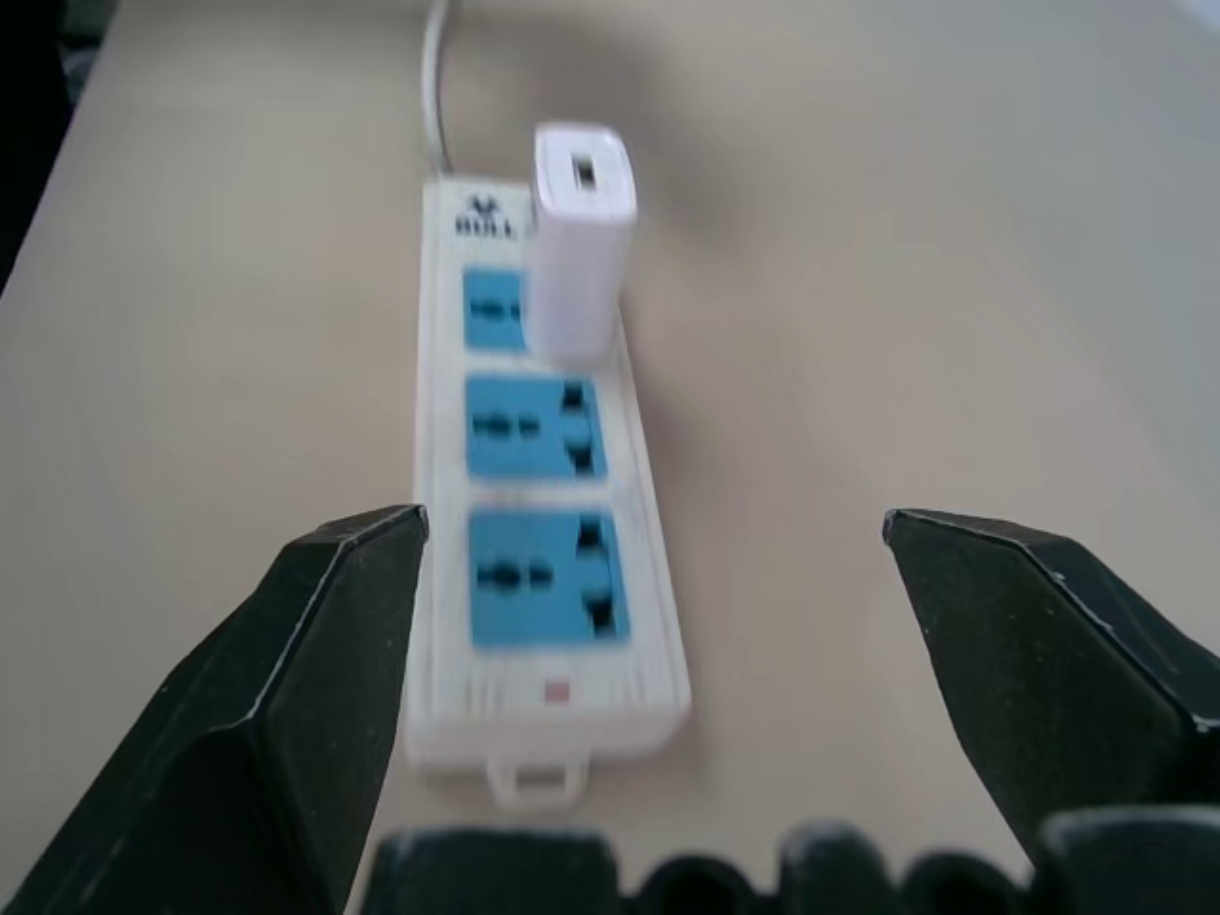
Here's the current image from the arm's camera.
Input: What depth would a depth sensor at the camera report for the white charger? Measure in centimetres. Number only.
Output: 17.9
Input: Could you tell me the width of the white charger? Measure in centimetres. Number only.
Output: 2.4
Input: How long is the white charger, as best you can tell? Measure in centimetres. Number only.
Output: 6.3
